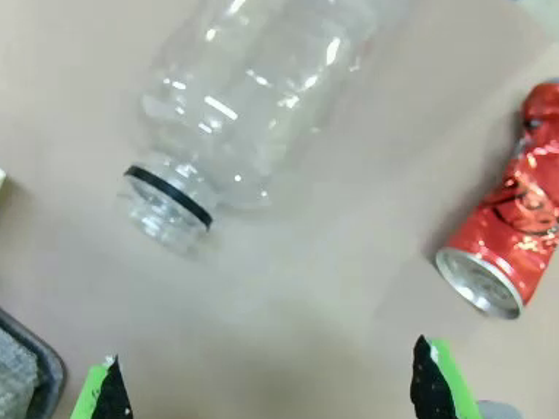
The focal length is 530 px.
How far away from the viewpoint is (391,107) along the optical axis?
270 mm

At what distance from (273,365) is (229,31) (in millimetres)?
167

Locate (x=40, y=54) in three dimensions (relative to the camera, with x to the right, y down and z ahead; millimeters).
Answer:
(-128, -86, 262)

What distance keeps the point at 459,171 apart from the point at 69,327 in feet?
0.687

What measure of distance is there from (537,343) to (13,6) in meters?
0.342

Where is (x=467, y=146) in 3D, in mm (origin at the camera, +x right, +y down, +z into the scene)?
(99, -34, 268)

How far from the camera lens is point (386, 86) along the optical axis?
0.894 feet

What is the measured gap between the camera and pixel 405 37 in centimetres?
28.1

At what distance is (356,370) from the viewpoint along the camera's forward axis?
23.9 cm

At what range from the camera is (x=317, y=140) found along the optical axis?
0.862 feet

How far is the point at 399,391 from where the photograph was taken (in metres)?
0.239

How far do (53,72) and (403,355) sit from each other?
0.230 metres

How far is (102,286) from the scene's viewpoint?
241 millimetres

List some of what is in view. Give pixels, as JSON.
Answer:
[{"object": "big clear plastic bottle", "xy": [288, 38]}]

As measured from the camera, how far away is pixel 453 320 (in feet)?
0.816
